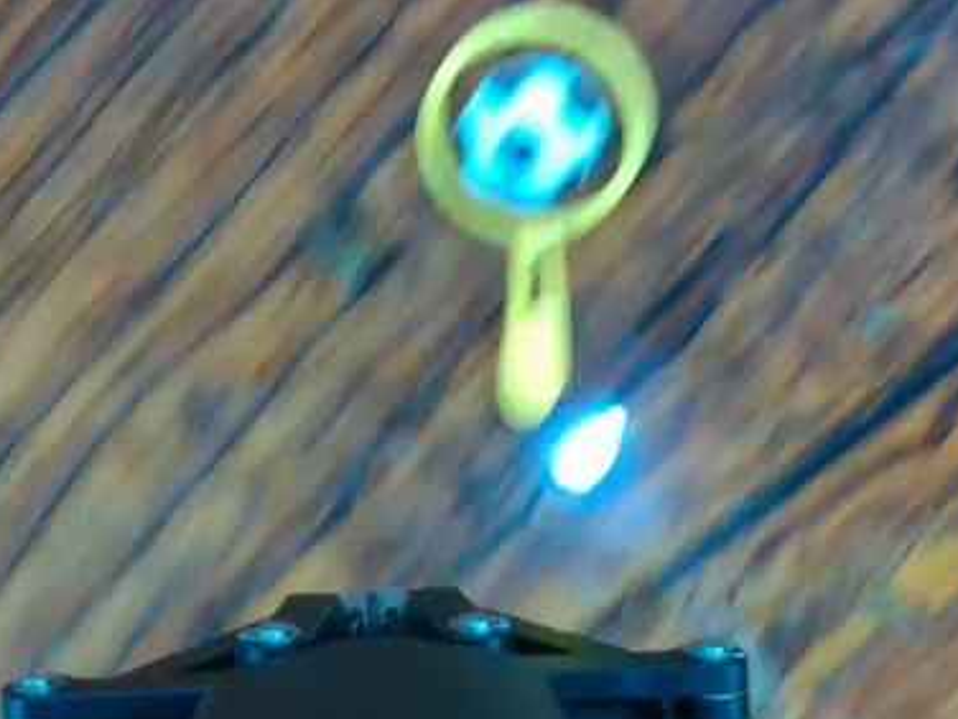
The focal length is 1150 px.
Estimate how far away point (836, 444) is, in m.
0.321
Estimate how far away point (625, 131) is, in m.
0.307
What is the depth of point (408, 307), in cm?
31.8
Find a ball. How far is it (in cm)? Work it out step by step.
Position in the image: (538, 121)
Endpoints: (498, 199), (568, 60)
Size in pixels = sqrt((568 - 498)**2 + (199 - 60)**2) = 156 px
Actual size ~ 4.1 cm
Distance = focal length * actual size / size in pixels = 1150 * 4.1 / 156 = 30.2 cm
